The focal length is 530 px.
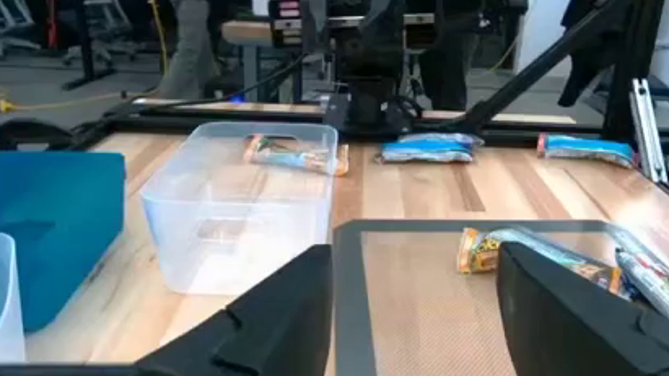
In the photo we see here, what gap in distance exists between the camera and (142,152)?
69.8cm

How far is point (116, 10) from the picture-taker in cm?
449.4

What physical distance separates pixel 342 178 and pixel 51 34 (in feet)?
15.535

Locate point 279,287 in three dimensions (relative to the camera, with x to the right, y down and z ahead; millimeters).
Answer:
(-9, 16, 84)

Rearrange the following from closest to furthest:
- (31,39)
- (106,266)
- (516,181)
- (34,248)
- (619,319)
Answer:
(619,319) < (34,248) < (106,266) < (516,181) < (31,39)

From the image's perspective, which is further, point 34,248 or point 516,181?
point 516,181

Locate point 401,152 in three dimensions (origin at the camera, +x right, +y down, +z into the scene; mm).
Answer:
(87, -46, 672)

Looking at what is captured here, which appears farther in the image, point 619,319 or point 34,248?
point 34,248

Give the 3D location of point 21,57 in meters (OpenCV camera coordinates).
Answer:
(-2.811, -1.178, 4.913)

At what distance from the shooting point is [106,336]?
14.38 inches

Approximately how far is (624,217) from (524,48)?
3499 millimetres

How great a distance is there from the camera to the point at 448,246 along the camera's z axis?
48.2 cm

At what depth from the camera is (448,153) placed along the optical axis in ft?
2.207

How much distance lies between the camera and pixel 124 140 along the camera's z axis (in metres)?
0.737

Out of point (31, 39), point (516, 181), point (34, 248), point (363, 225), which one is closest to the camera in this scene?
point (34, 248)

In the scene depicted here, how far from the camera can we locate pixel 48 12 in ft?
14.542

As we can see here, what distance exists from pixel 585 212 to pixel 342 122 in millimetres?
349

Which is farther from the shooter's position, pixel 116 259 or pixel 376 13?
pixel 376 13

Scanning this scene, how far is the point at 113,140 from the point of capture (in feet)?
2.416

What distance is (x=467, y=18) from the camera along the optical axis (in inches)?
71.00

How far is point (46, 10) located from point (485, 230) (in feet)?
16.095

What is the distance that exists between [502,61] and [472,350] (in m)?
3.856

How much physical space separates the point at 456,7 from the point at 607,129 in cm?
118.9
